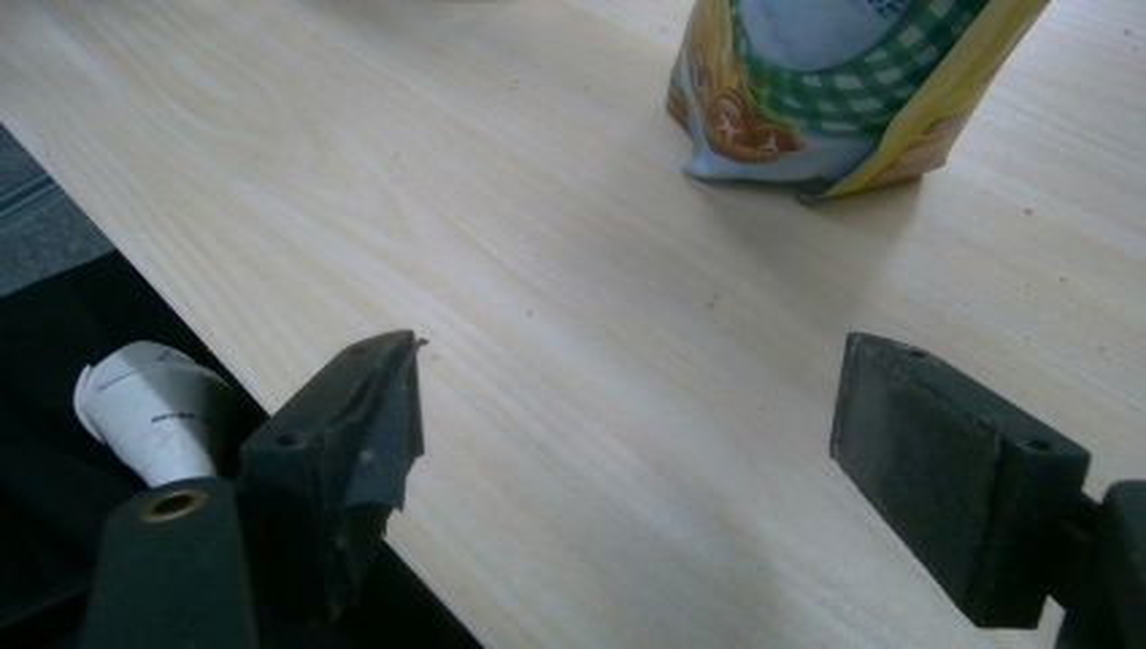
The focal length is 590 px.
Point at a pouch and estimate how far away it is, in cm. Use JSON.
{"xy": [839, 93], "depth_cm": 13.2}
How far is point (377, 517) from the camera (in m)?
0.08
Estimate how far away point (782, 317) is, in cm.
15.9
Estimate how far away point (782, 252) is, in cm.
17.1
